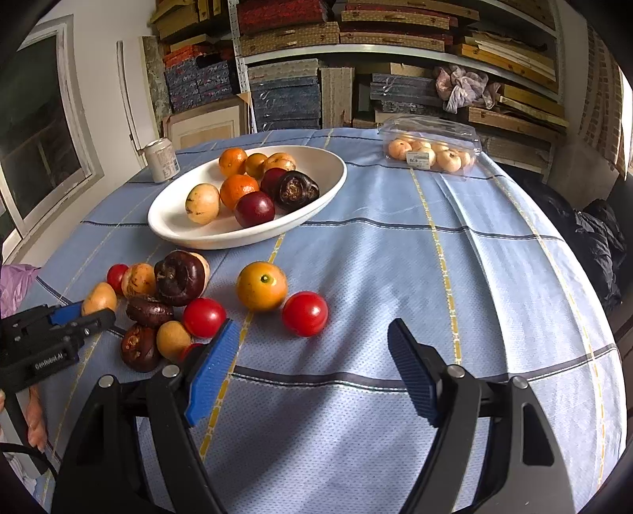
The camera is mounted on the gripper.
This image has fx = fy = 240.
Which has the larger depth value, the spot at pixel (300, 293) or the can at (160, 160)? can at (160, 160)
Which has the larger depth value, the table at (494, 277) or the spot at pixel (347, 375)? table at (494, 277)
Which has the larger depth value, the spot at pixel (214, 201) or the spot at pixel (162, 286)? spot at pixel (214, 201)
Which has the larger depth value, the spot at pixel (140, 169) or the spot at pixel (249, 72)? spot at pixel (140, 169)
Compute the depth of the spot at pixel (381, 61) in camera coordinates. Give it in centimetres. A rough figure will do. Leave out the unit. 93
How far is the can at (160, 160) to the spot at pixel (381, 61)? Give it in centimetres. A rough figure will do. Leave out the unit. 122
